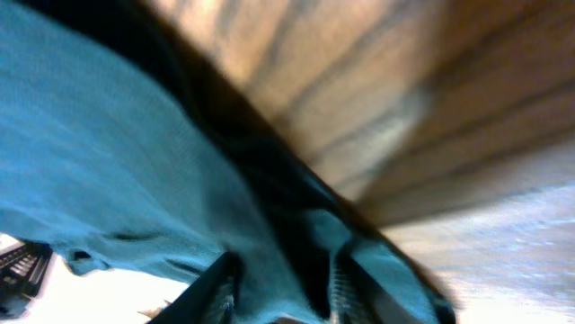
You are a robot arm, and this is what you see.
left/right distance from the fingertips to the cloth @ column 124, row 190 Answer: Approximately 56 mm left.
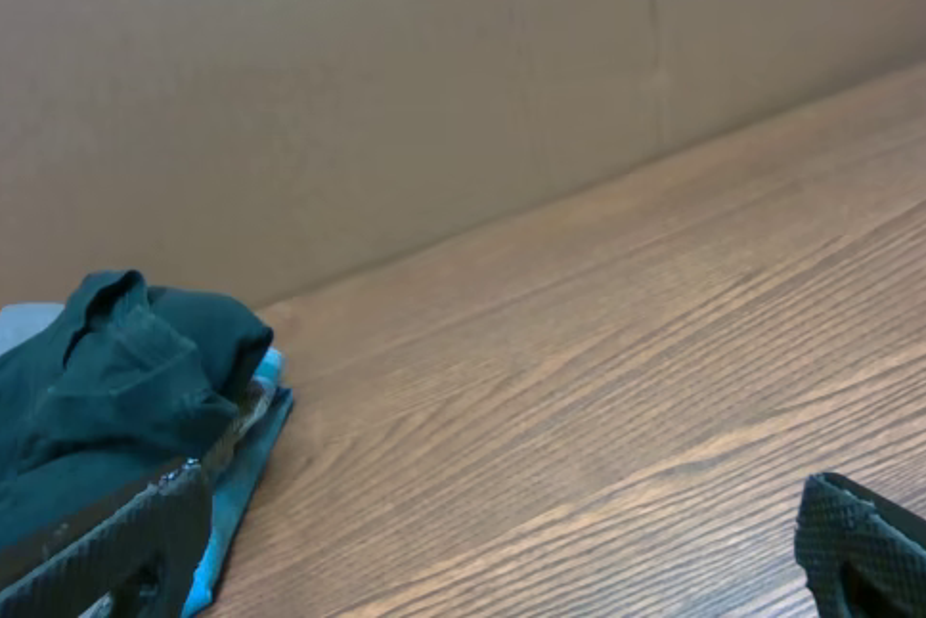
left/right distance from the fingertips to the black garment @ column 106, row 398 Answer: Approximately 194 mm left.
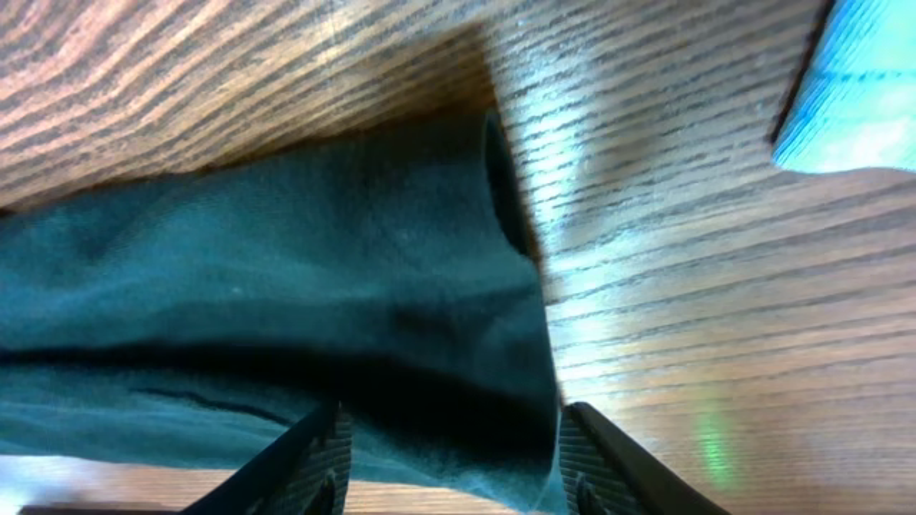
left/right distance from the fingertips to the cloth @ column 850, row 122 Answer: Approximately 61 mm right.
